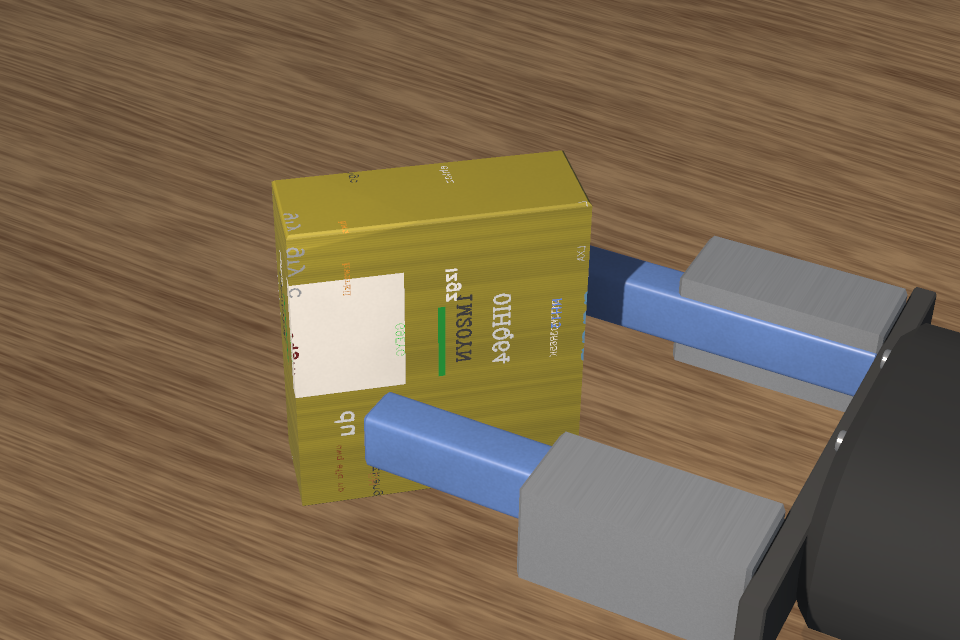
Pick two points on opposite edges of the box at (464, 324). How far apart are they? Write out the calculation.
True size ≈ 7.7 cm
Edges: (282, 343), (585, 312)
Size in pixels = √((585 − 282)² + (343 − 312)²) = 305 px
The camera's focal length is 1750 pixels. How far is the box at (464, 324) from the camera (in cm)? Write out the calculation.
Distance = focal length × true size / size in pixels = 1750 × 7.7 / 305 = 44.2 cm
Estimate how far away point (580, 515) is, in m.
0.38
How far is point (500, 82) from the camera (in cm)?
210.2
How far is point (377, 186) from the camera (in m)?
0.43
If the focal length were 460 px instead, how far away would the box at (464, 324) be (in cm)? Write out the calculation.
Distance = focal length × true size / size in pixels = 460 × 7.7 / 305 = 11.6 cm
